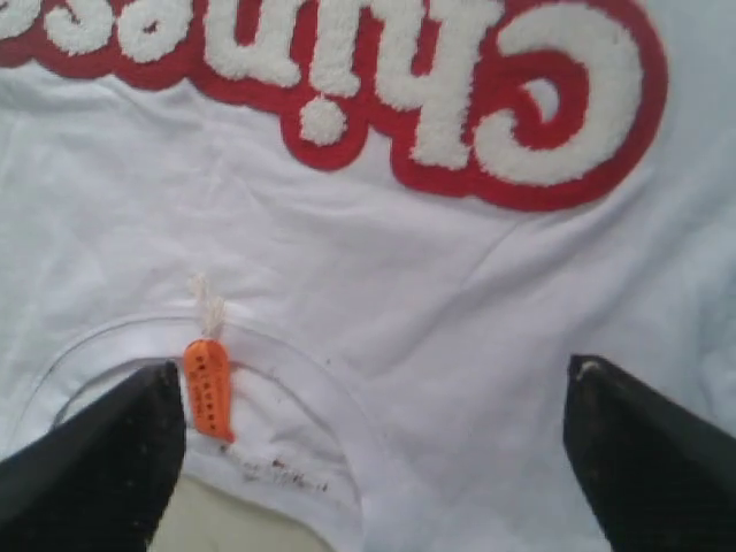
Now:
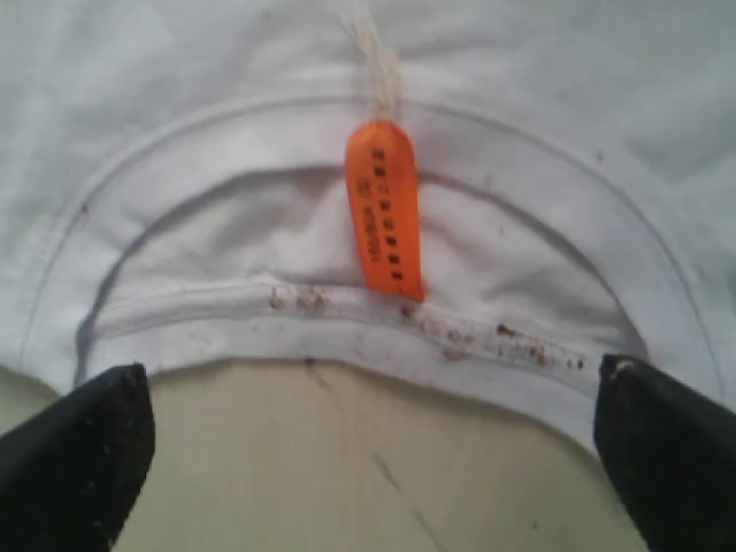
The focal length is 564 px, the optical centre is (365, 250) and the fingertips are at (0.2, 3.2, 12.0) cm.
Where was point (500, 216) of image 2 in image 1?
[279, 392]
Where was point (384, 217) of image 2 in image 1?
[206, 392]
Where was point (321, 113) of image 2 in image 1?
[182, 325]
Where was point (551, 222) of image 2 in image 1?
[304, 398]
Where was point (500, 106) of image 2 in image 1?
[276, 329]
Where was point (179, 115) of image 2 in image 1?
[107, 320]
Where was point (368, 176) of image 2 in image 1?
[195, 370]
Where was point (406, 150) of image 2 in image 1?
[219, 354]
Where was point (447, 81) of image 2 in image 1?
[247, 313]
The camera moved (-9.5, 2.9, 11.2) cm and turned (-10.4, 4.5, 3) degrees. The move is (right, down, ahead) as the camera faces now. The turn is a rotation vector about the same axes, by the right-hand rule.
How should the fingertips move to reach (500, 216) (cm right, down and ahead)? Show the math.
In image 1: (279, 392)
Lens distortion: small
Corrected for the turn = (279, 392) rotated by (10.4, -4.5, -3) degrees = (241, 293)
Disparity in x = 241 - 500 = -259 px
Pixels from centre = 241 - 365 = -124 px
Depth = (focal length · move right - pixels from centre · move ahead) / disparity = (564 · (-9.5) - (-124) · 11.2) / (-259) = (-5358 - (-1388.8)) / (-259) = -3969.2 / (-259) = 15.3 cm
Right of the camera = (x - centre x) · depth / focal length = (500 - 365) · 15.3 / 564 = 3.7 cm
Down from the camera = (y - centre y) · depth / focal length = (216 - 250) · 15.3 / 564 = -0.9 cm
Offset = (right, down, depth) - fingertips = (3.7, -0.9, 15.3) - (0.2, 3.2, 12.0) = (3.5, -4.1, 3.3) cm
Is that point where the fingertips would close? no
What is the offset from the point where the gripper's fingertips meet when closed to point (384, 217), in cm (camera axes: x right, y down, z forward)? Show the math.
In image 1: (206, 392)
Lens distortion: small
Corrected for the turn = (206, 392) rotated by (10.4, -4.5, -3) degrees = (168, 298)
Disparity in x = 168 - 384 = -216 px
Pixels from centre = 168 - 365 = -197 px
Depth = (focal length · move right - pixels from centre · move ahead) / disparity = (564 · (-9.5) - (-197) · 11.2) / (-216) = (-5358 - (-2206.4)) / (-216) = -3151.6 / (-216) = 14.6 cm
Right of the camera = (x - centre x) · depth / focal length = (384 - 365) · 14.6 / 564 = 0.5 cm
Down from the camera = (y - centre y) · depth / focal length = (217 - 250) · 14.6 / 564 = -0.9 cm
Offset = (right, down, depth) - fingertips = (0.5, -0.9, 14.6) - (0.2, 3.2, 12.0) = (0.3, -4.1, 2.6) cm
Is that point where the fingertips would close? no
